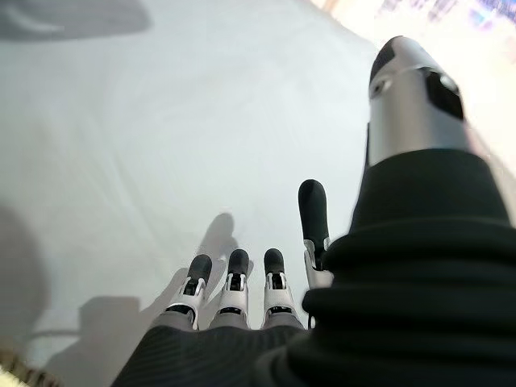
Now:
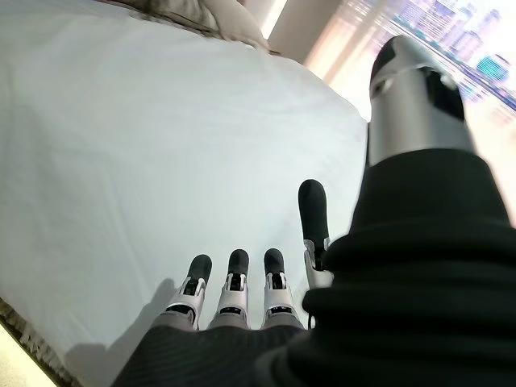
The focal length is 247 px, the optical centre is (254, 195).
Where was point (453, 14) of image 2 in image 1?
out of view
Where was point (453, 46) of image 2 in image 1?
out of view
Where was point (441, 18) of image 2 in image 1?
out of view
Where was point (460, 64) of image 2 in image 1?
out of view
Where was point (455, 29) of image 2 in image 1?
out of view
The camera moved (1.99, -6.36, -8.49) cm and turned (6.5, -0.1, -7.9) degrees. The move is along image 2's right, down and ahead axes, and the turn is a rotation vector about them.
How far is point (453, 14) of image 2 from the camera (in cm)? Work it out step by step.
Match in image 1: out of view, so can't triangulate
Depth by eye ≈ 167.0 cm
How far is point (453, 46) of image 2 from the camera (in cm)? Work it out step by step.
Match in image 1: out of view, so can't triangulate
Depth by eye ≈ 173.6 cm
